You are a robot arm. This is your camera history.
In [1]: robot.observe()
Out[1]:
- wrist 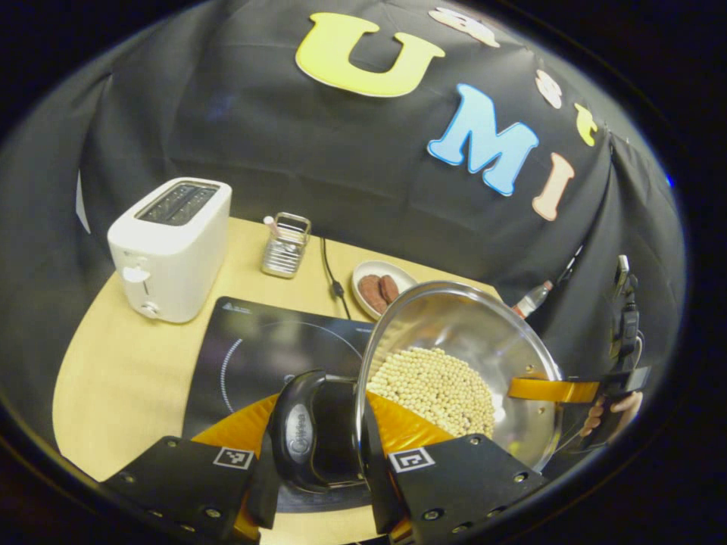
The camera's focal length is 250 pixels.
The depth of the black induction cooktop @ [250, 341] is 303 mm.
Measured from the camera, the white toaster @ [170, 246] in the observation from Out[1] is 213 mm away.
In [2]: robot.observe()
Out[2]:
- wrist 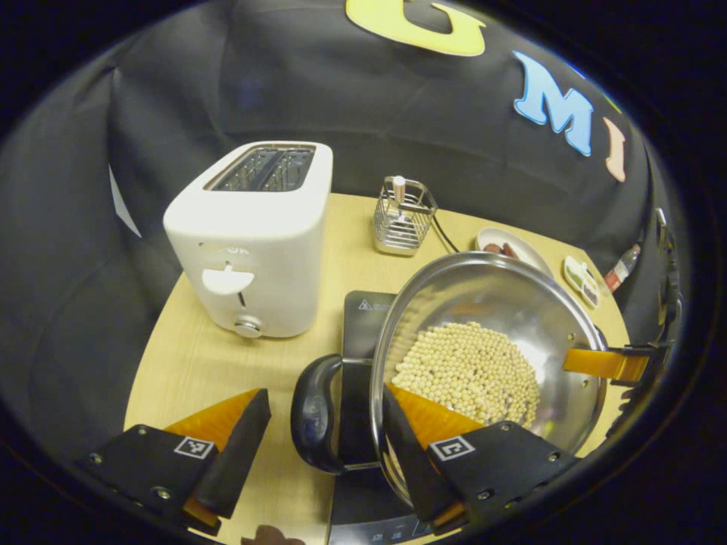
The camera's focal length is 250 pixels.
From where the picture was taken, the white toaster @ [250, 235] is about 135 mm away.
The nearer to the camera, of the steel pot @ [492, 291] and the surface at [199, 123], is the steel pot @ [492, 291].
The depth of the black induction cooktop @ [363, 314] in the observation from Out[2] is 254 mm.
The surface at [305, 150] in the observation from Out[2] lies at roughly 254 mm from the camera.
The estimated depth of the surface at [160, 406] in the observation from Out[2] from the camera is 156 mm.
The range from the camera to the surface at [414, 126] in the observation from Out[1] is 513 mm.
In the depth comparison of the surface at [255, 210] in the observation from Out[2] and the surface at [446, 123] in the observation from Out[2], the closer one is the surface at [255, 210] in the observation from Out[2].
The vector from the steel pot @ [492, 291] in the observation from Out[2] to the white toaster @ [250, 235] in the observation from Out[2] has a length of 250 mm.
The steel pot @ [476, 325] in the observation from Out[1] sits 270 mm from the camera.
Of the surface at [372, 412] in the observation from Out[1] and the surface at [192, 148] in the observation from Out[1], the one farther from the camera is the surface at [192, 148] in the observation from Out[1].
